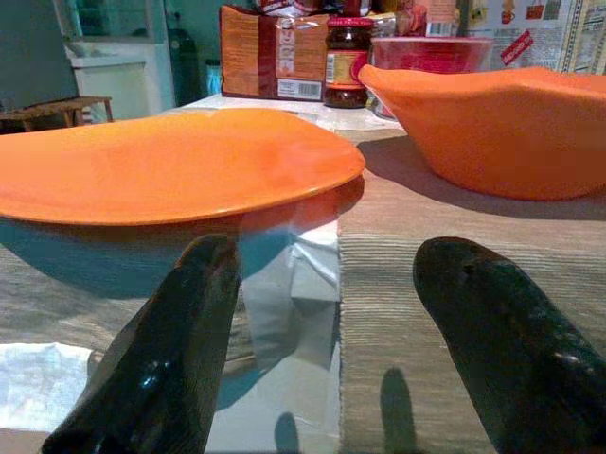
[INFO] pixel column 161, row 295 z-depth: 71 millimeters
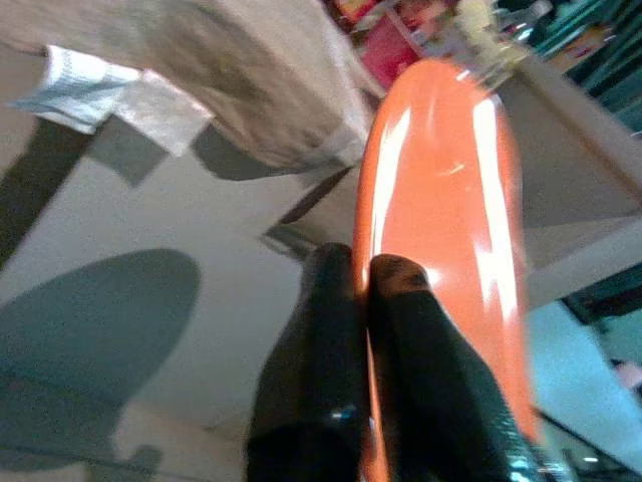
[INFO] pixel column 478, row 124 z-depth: 199 millimeters
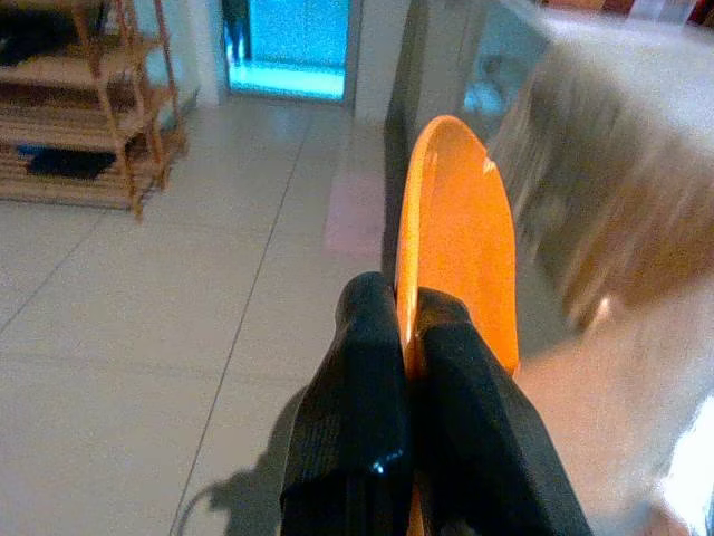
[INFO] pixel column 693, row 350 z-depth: 184 millimeters
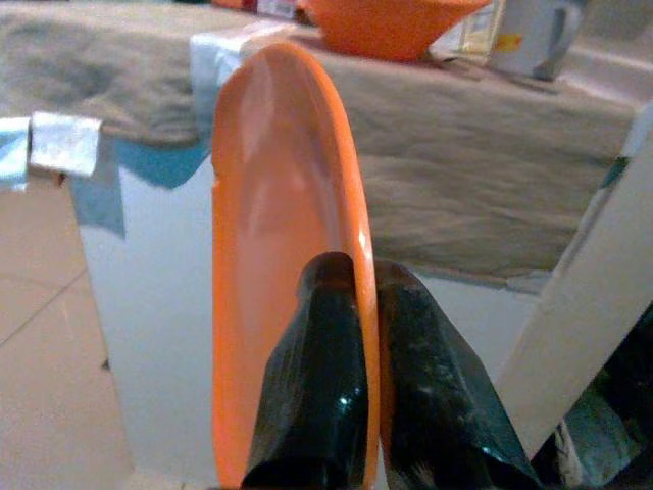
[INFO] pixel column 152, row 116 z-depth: 378 millimeters
